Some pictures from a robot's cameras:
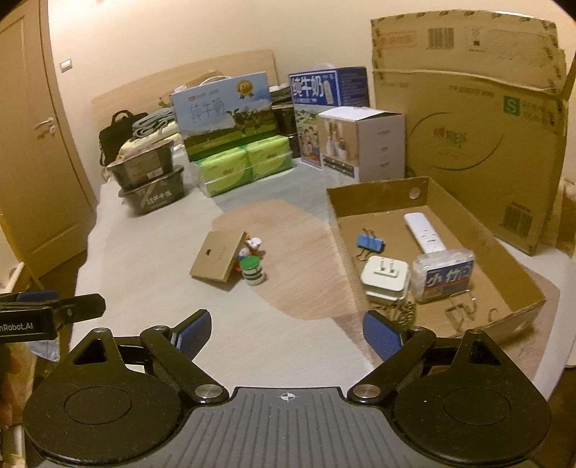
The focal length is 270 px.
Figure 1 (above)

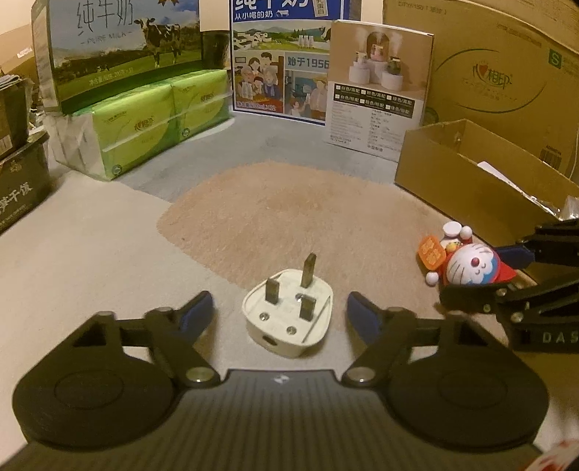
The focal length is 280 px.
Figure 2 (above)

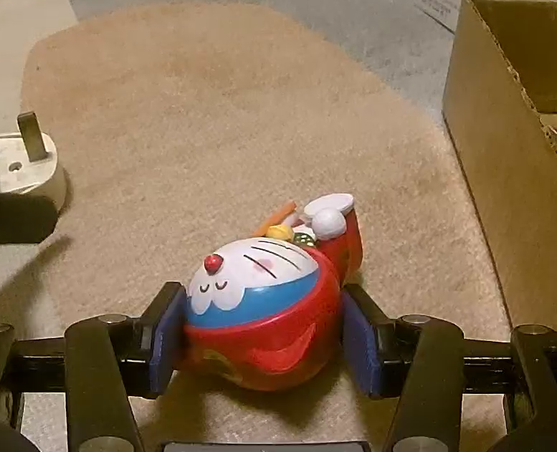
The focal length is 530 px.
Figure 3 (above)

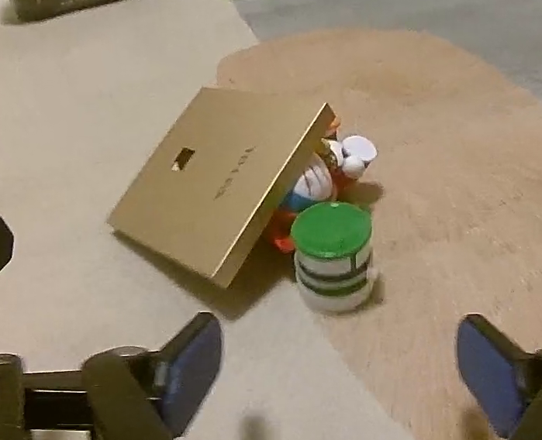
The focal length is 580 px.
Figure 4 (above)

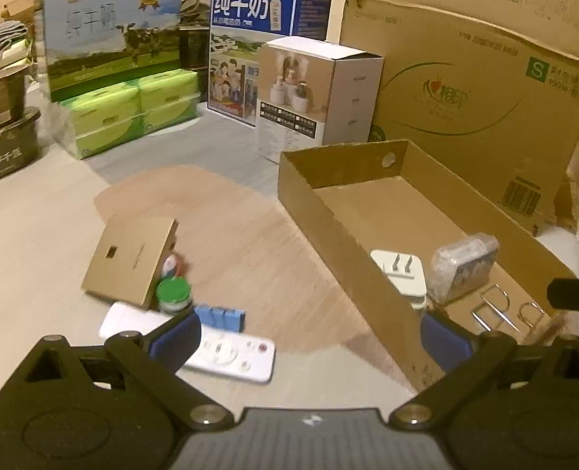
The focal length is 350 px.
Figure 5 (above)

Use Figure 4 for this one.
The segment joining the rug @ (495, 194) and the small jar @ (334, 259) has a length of 104 millimeters.
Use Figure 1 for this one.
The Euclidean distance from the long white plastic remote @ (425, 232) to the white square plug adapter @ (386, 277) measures 139 millimeters.
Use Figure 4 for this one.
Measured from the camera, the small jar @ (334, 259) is 210 millimeters away.
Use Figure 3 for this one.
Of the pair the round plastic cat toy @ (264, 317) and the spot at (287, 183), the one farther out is the spot at (287, 183).
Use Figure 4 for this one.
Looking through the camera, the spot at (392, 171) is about 289 millimeters away.
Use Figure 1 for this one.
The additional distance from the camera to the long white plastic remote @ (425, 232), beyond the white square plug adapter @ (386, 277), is 75 millimeters.
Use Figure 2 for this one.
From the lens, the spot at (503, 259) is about 157 millimeters away.
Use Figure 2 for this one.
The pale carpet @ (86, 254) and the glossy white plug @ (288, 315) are 188 millimeters apart.
